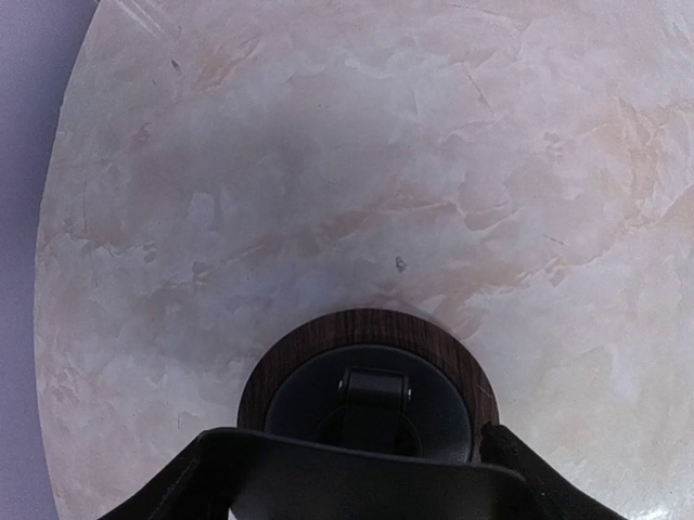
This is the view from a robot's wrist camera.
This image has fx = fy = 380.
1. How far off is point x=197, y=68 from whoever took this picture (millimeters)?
Around 158 millimeters.
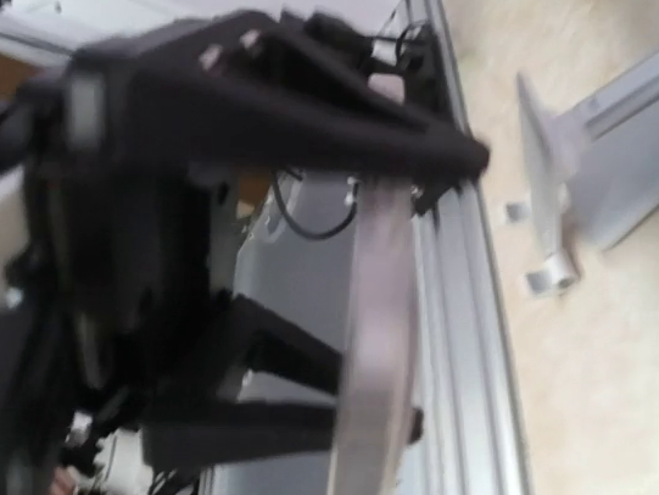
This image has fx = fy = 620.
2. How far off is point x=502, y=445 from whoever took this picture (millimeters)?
Around 313 millimeters.
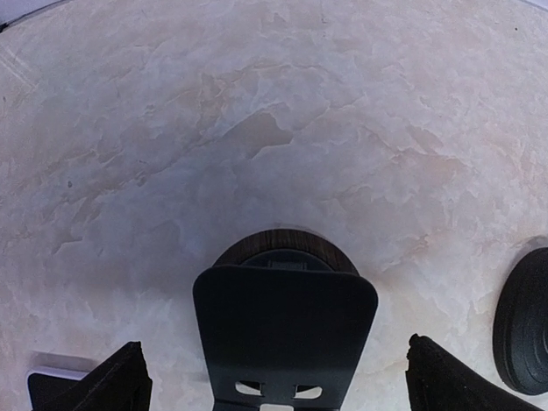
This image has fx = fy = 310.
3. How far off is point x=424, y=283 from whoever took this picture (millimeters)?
Around 169 millimeters.
